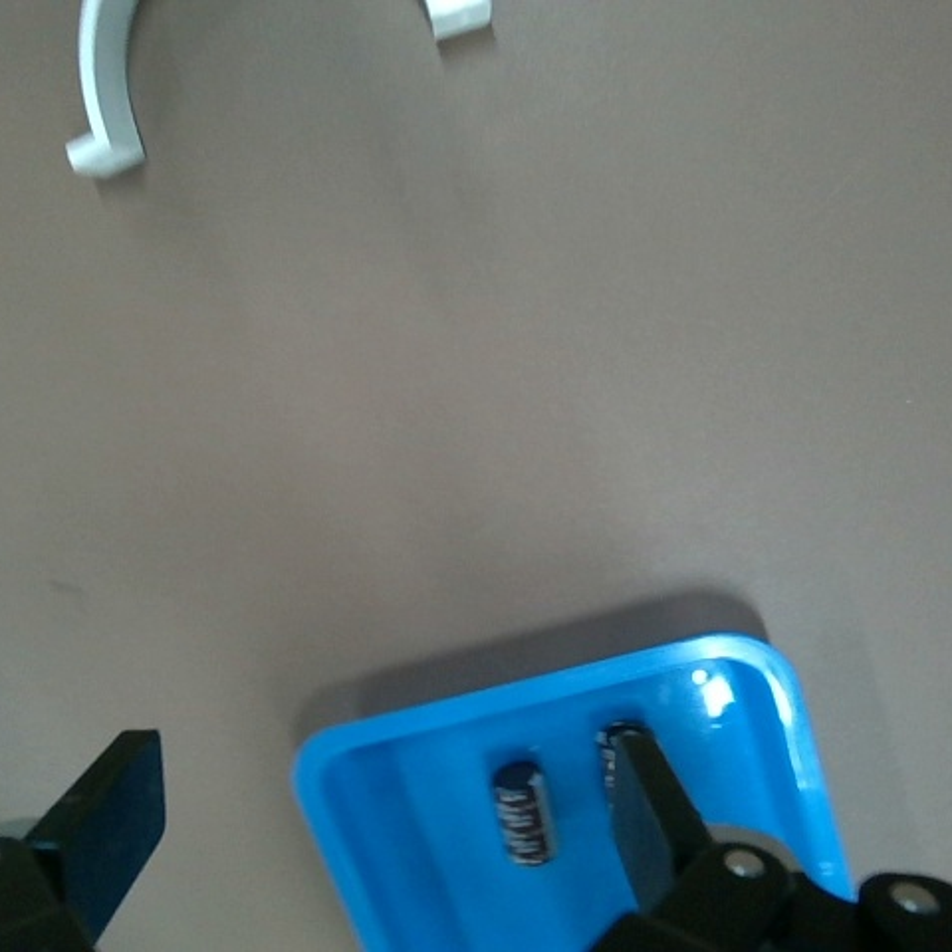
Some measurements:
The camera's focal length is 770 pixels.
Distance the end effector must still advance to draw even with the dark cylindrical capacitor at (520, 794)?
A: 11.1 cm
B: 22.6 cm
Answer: B
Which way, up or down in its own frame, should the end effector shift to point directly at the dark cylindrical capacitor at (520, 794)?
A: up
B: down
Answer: B
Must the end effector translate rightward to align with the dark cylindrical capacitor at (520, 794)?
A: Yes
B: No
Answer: A
